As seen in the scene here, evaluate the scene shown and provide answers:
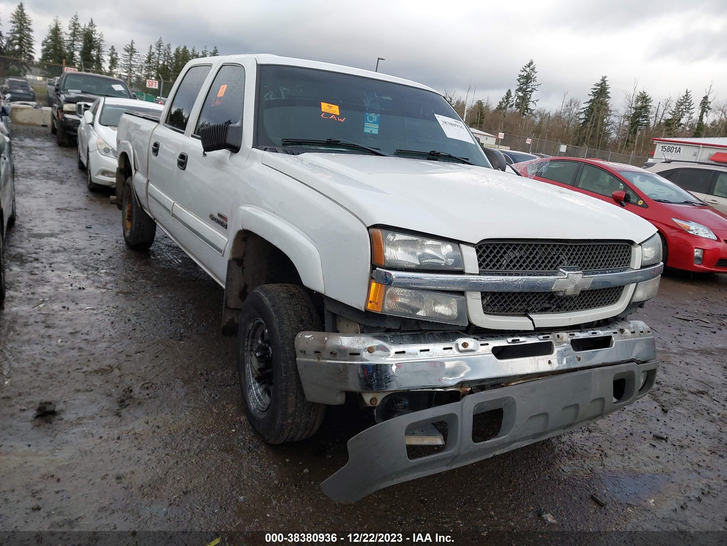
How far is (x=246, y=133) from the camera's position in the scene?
315 cm

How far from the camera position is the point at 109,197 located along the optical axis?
796cm

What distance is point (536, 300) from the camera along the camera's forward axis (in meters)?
2.36

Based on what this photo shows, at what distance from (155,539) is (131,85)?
1766 inches

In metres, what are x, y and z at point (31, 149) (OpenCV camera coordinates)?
(-8.05, -2.99, 13.22)

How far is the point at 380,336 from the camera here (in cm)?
205

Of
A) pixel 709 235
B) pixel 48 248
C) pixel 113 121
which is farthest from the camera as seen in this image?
pixel 113 121

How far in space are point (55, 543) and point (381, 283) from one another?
5.12 feet

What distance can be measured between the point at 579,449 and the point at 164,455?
7.34ft

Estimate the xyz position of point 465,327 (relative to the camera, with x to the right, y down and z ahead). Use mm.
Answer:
(411, 219, 2201)

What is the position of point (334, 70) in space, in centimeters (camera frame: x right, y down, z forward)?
(-19, -135, 366)

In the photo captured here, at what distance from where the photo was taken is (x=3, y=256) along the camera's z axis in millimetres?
4918

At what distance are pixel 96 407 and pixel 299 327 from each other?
142 centimetres

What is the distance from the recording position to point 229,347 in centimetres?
390

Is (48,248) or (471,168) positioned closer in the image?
(471,168)

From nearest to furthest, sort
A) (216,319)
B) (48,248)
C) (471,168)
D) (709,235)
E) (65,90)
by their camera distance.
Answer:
(471,168) → (216,319) → (48,248) → (709,235) → (65,90)

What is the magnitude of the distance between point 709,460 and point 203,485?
2758 mm

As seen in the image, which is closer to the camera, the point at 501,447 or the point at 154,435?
the point at 501,447

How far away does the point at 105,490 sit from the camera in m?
2.35

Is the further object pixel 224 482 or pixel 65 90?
pixel 65 90

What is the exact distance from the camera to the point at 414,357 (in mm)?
2004

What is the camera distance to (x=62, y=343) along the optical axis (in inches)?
146

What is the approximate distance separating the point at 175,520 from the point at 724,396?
3.82 metres
